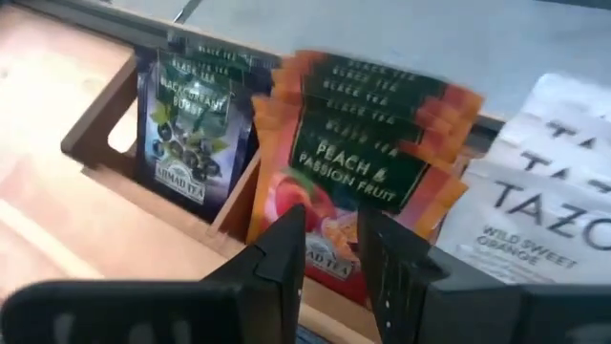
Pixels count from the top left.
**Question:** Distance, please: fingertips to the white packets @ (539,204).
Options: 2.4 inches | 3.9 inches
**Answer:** 2.4 inches

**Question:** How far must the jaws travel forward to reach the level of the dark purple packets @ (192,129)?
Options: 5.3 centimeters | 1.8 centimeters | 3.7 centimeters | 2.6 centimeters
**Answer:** 5.3 centimeters

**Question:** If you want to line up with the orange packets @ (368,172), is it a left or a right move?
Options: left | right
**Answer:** right

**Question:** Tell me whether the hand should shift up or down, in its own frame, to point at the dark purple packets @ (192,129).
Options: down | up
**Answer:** up

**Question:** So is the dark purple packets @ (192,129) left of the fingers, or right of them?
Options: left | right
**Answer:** left

